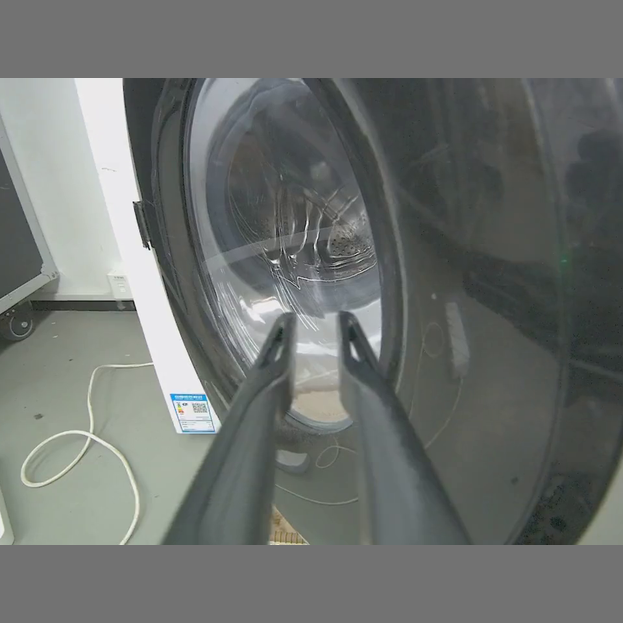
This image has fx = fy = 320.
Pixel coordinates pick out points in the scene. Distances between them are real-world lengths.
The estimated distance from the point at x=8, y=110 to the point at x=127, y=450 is 993 mm.
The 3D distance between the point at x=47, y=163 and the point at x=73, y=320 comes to 527 mm.
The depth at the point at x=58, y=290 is 1160 mm.
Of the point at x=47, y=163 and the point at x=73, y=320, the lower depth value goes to the point at x=47, y=163.
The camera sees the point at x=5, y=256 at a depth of 927 mm.
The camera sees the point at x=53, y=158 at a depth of 923 mm.
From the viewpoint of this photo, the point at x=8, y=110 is 853 mm away.
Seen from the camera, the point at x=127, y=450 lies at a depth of 675 mm.
